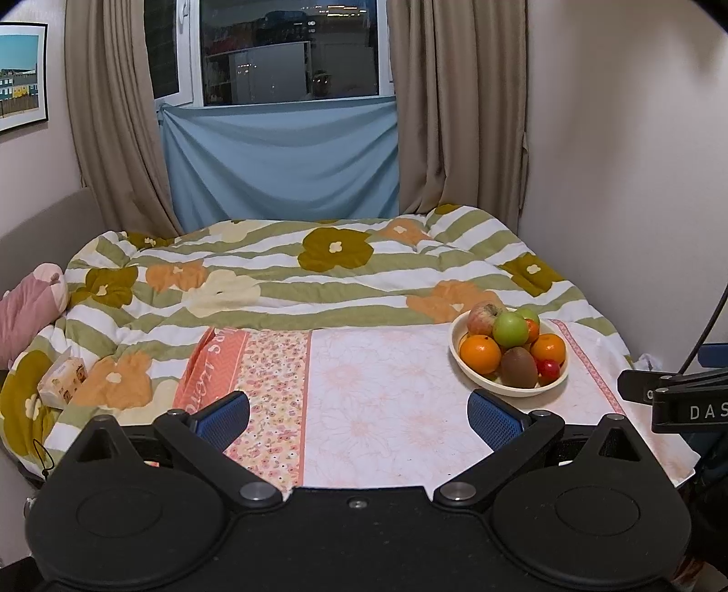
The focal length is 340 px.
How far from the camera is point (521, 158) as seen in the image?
53.42 inches

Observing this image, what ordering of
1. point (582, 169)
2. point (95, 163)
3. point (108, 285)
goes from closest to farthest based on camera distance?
point (108, 285) < point (582, 169) < point (95, 163)

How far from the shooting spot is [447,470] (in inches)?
13.81

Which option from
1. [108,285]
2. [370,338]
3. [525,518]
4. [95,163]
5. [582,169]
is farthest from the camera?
[95,163]

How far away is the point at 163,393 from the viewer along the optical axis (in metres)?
0.70

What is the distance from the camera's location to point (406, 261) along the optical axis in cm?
106.0

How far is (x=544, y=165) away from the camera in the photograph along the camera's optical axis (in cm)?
125.4

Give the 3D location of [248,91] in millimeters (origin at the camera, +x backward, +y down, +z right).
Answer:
(-1302, -1081, -528)

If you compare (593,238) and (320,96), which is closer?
(593,238)

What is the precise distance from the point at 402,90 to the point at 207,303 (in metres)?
1.14

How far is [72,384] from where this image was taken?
1.995 ft

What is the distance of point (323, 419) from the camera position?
16.50 inches

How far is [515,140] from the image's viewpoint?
1319mm

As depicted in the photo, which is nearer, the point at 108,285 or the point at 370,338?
the point at 370,338

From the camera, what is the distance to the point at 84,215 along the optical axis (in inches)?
44.15

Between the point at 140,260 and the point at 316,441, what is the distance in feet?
3.64

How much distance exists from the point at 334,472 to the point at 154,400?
0.56 m

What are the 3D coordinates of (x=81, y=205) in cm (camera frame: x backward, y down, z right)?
(-109.9, -50.8, -126.2)

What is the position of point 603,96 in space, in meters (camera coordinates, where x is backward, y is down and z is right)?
(-0.773, -0.789, 0.878)

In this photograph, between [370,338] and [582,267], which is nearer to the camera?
[370,338]

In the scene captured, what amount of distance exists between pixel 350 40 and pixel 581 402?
1708 mm

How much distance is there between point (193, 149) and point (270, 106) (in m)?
0.43

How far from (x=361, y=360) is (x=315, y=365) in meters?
0.07
